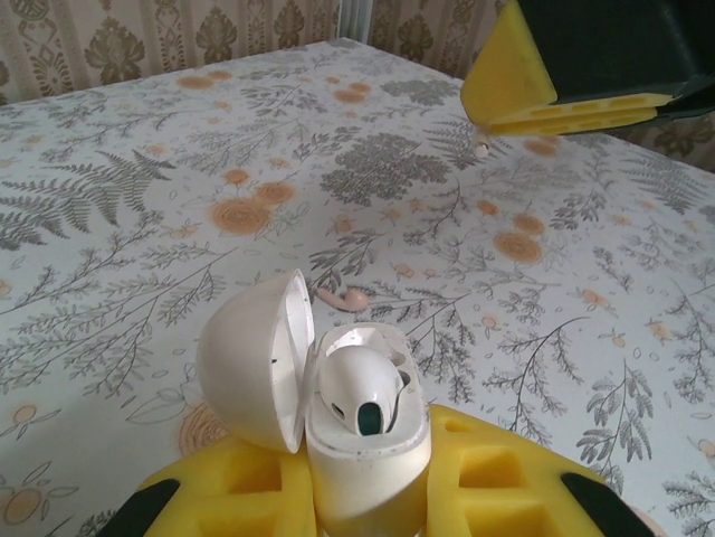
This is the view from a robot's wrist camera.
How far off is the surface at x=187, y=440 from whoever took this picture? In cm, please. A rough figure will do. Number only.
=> 20
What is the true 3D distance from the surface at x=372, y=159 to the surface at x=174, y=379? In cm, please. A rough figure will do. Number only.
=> 29
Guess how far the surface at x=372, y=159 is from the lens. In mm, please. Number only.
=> 428
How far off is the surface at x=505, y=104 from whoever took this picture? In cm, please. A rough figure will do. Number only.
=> 14
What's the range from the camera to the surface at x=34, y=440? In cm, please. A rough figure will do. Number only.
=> 19
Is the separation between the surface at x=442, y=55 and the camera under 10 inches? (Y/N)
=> N.
